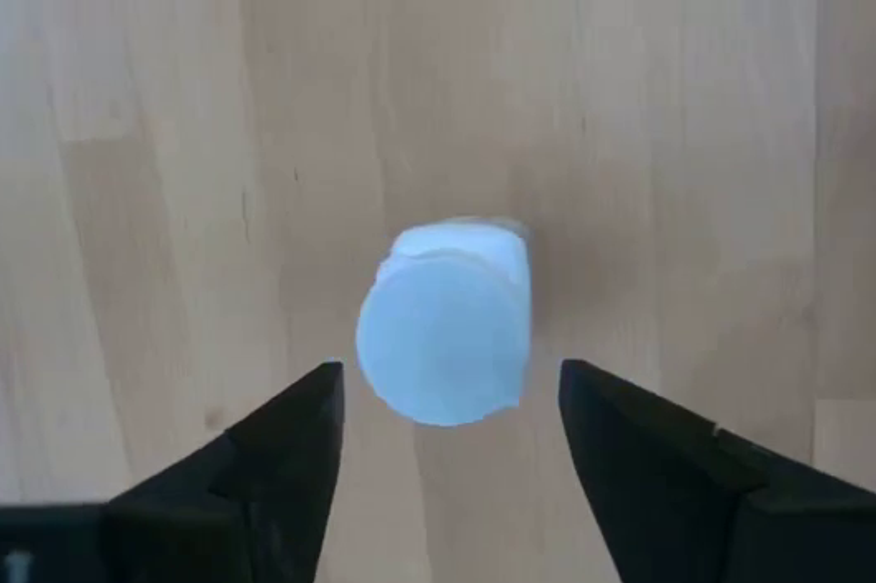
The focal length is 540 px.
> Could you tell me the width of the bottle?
That'd be about 0.037 m.
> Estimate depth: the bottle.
The camera is 0.116 m from the bottle.
